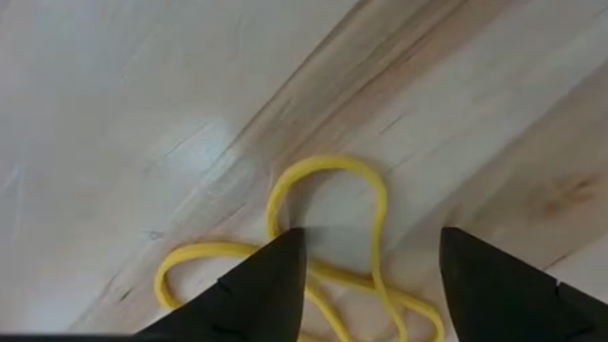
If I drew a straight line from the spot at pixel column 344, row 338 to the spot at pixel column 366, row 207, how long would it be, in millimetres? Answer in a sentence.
From the spot at pixel column 344, row 338 to the spot at pixel column 366, row 207 it is 48 millimeters.
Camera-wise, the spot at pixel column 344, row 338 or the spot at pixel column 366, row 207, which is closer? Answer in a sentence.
The spot at pixel column 344, row 338 and the spot at pixel column 366, row 207 differ in depth, and the closer of them is the spot at pixel column 366, row 207.
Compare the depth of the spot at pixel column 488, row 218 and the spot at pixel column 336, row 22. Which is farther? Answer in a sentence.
Checking the spot at pixel column 488, row 218 against the spot at pixel column 336, row 22, the farther from the camera turns out to be the spot at pixel column 488, row 218.
